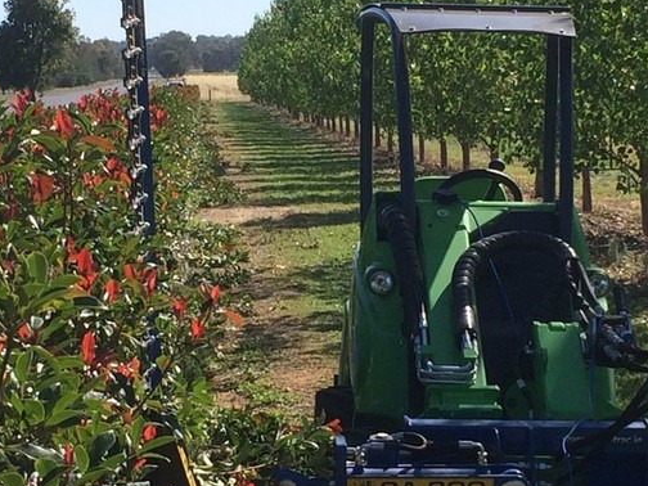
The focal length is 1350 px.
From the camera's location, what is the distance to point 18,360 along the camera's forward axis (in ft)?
9.44

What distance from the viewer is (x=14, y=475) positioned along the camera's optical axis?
2.72 metres

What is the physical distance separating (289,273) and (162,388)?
1092 cm

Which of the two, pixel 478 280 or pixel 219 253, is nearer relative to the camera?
pixel 478 280

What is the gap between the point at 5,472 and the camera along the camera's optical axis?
8.97 feet

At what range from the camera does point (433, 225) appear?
19.6ft

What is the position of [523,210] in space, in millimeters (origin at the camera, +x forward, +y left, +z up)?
(6147, -902, 148)

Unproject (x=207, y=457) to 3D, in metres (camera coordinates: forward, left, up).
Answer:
(4.93, 0.43, -0.79)

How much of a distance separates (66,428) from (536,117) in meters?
12.5

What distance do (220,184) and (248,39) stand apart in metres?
56.0

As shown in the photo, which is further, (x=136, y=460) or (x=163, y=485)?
(x=163, y=485)

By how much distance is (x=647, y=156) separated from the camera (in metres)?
14.4

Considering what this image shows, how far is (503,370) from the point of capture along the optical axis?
584 centimetres

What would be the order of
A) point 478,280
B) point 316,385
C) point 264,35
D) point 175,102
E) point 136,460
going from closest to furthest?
point 136,460 → point 478,280 → point 316,385 → point 175,102 → point 264,35

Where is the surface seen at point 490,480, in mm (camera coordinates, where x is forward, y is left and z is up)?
(4792, -588, -838)

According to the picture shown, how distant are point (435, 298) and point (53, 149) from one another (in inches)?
72.4

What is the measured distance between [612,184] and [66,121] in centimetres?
2068

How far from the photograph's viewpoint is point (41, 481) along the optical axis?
2.81m

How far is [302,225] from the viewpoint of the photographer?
2070cm

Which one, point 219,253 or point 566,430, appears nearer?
point 566,430

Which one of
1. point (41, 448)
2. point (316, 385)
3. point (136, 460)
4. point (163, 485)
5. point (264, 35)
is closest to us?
point (41, 448)

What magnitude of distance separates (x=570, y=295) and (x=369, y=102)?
1597mm

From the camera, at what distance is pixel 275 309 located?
43.4 feet
